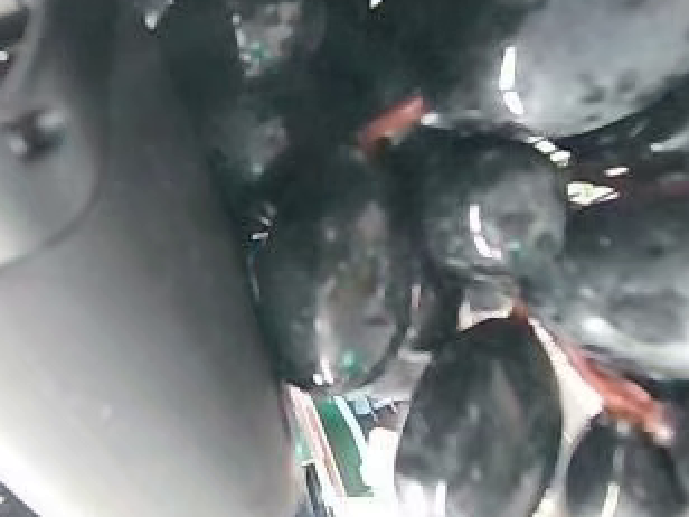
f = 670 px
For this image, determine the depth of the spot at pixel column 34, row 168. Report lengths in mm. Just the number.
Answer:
70
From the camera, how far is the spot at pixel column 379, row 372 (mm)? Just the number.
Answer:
102
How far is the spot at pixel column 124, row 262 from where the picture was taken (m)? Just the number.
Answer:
0.082
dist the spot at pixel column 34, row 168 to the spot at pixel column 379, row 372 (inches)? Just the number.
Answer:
2.2
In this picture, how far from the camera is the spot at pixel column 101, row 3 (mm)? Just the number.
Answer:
73
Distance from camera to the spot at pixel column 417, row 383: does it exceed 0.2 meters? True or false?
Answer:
false
